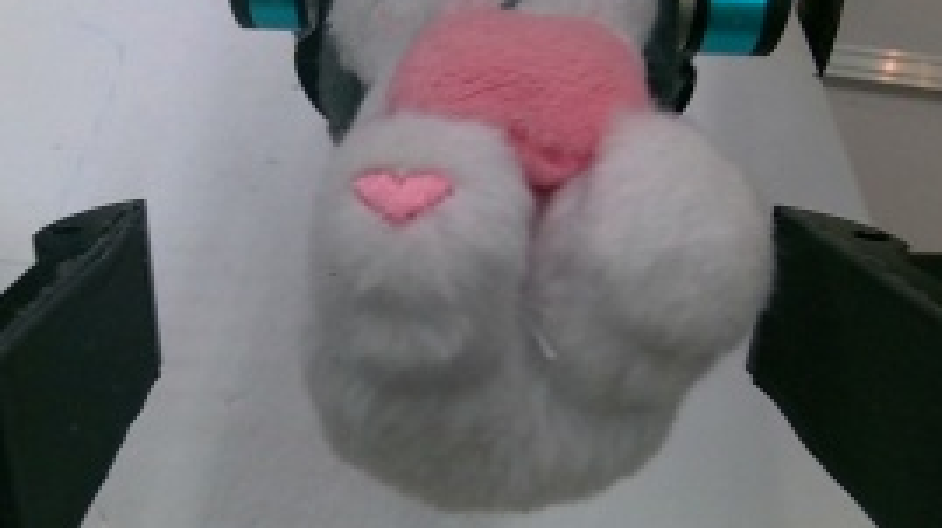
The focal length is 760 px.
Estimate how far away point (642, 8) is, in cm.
10.7
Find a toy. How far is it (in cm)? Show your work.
Position in the image: (541, 229)
Edges: (323, 174), (753, 197)
Apparent span = √((753 - 323)² + (197 - 174)²) = 431 px
Real span ≈ 4.0 cm
Distance = focal length · real span / apparent span = 760 · 4.0 / 431 = 7.1 cm
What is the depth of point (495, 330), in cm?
6.9
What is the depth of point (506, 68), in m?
0.079
